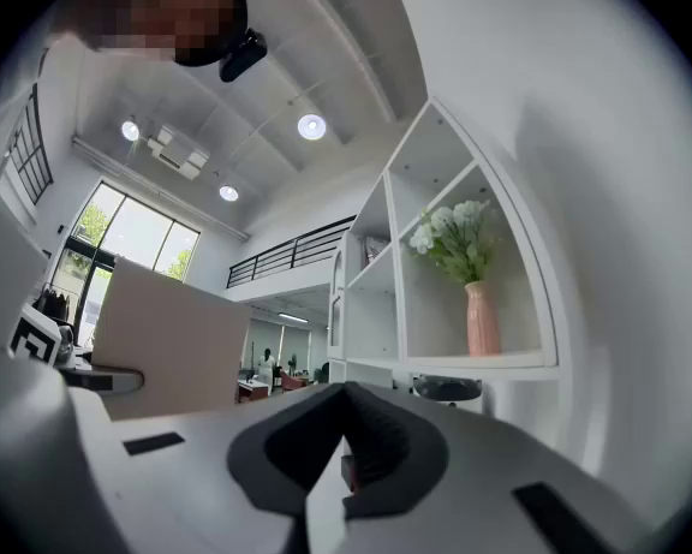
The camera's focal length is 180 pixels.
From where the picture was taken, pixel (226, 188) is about 4.58 meters away.
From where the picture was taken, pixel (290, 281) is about 3.56 meters away.
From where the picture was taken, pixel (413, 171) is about 0.57 meters away.
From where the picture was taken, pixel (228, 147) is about 3.82 meters away.
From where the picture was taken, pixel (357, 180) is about 3.68 meters away.
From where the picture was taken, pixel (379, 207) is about 0.76 meters away.
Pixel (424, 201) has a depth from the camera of 0.57 meters.
